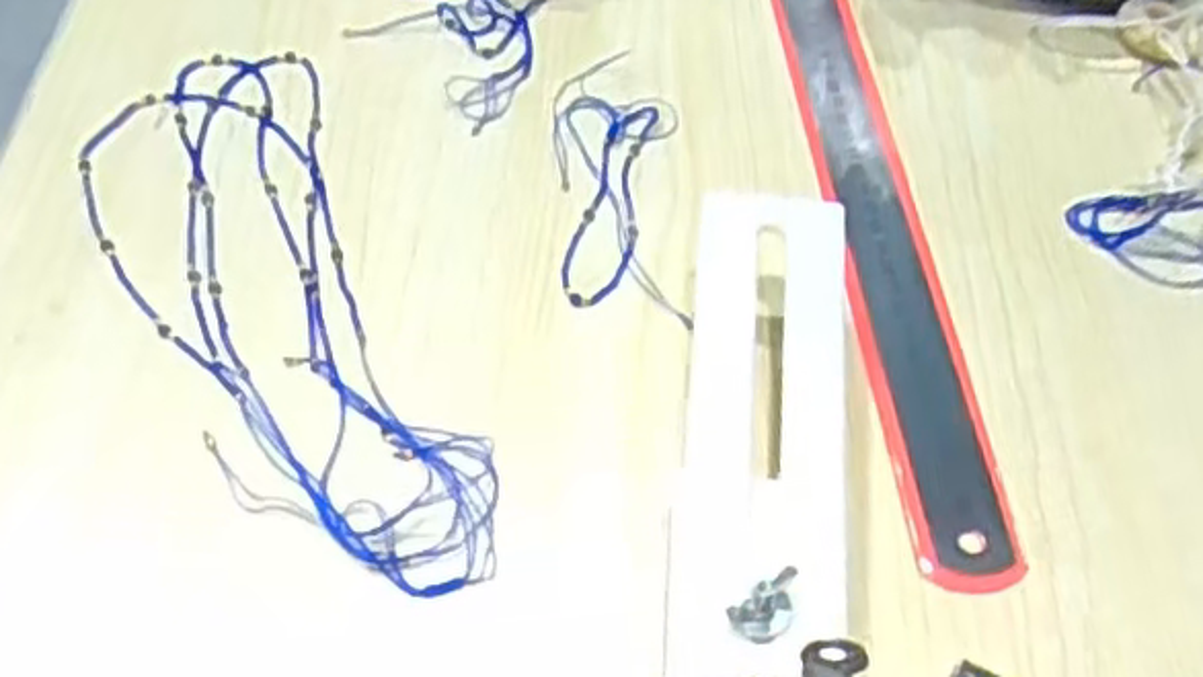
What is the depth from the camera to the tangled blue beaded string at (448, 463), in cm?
42.8
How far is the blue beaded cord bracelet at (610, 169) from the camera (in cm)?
47.9
